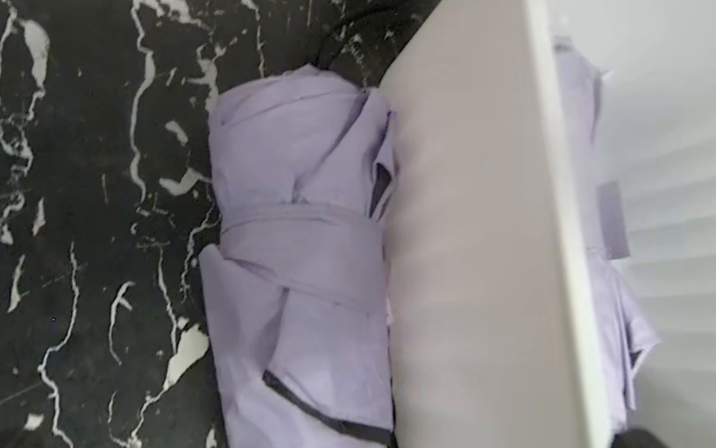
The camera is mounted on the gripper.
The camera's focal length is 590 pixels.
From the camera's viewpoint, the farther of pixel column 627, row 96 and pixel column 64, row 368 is pixel column 627, row 96.
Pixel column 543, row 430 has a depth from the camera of 150 millimetres.
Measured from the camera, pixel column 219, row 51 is 250 millimetres away.
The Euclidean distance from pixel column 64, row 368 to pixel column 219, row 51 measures 131 millimetres.
